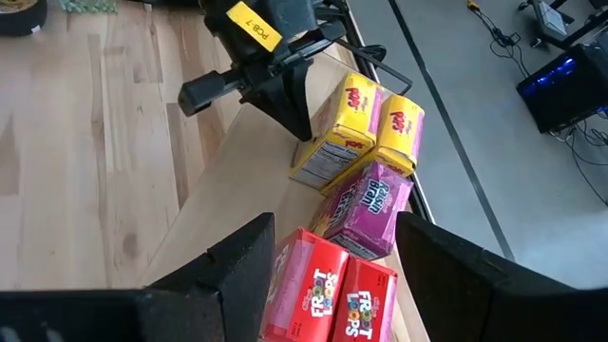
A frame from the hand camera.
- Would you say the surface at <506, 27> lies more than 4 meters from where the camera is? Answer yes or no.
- no
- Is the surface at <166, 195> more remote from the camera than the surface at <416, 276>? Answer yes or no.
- yes
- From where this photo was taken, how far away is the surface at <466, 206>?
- around 1.86 meters
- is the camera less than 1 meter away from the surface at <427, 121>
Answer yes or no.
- no
